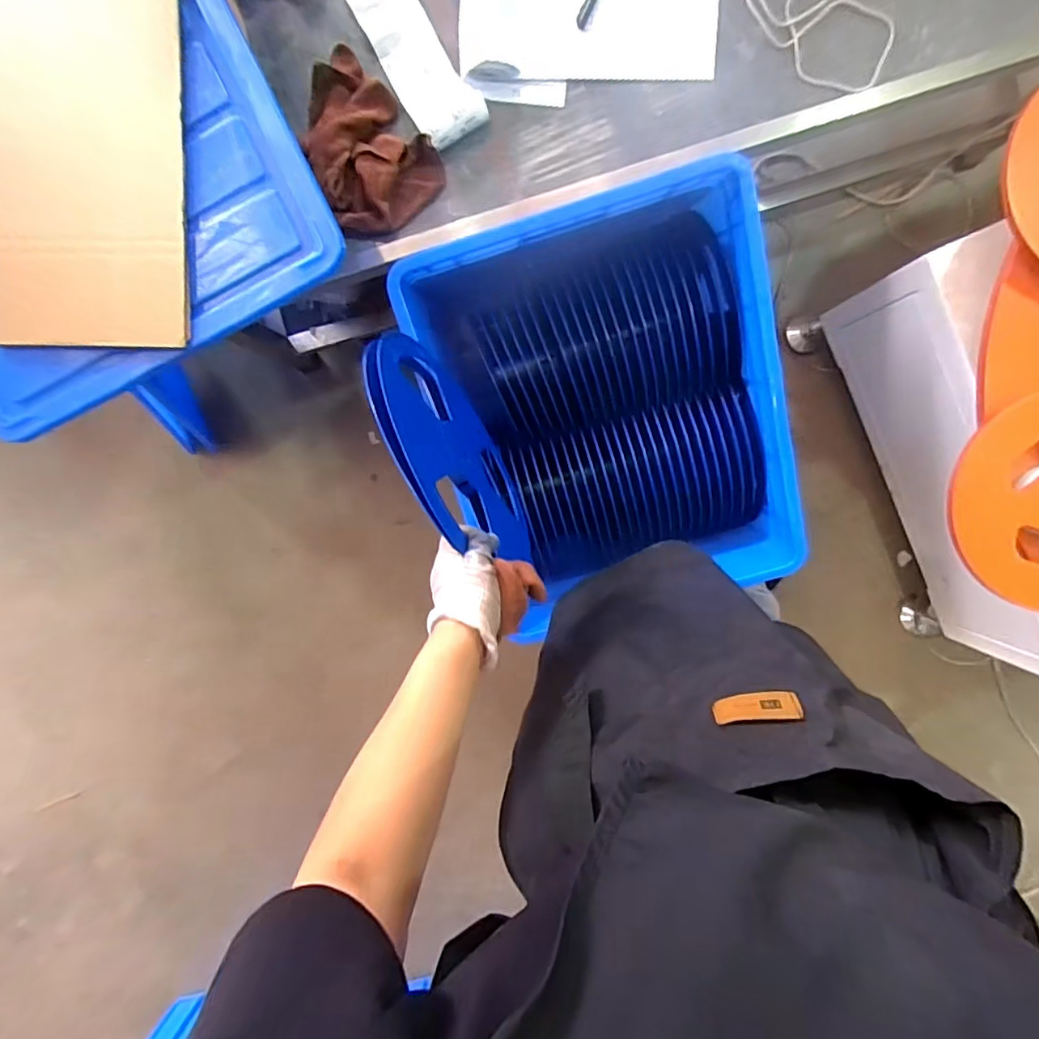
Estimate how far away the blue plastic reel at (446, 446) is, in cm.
65.6
